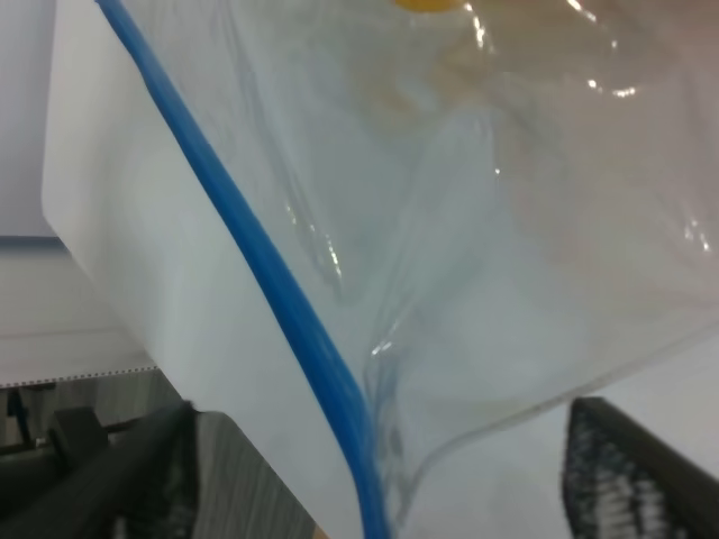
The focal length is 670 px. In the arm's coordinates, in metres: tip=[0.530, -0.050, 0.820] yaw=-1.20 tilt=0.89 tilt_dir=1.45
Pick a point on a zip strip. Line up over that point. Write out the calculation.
Zip strip: pixel (280, 292)
Spot straight below the gripper: (671, 371)
Error right in the picture ≈ -0.198 m
Error up in the picture ≈ 0.017 m
Picture right, in the arm's axes = (cos(yaw), sin(yaw)) = (cos(-1.20), sin(-1.20)) = (0.362, -0.932)
Picture up, in the arm's axes = (-sin(yaw), cos(yaw)) = (0.932, 0.362)
Move = error right × picture right + error up × picture up = -0.198 × (0.362, -0.932) + 0.017 × (0.932, 0.362) = (-0.056, 0.191) m
Goal = tip + move = (0.530, -0.050) + (-0.056, 0.191) = (0.474, 0.141) m
Distance to move = √((-0.056)² + 0.191²) = 0.199 m
Lined up before the move (within 0.02 m)? 0.199 ≥ 0.02, so no
